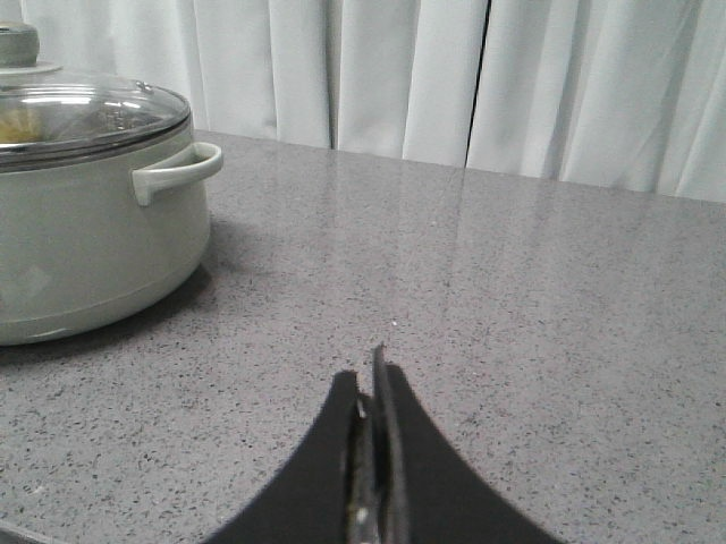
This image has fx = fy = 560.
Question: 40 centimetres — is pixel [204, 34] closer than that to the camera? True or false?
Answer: false

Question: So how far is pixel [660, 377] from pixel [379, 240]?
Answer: about 27.8 centimetres

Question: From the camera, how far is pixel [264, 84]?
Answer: about 82.4 centimetres

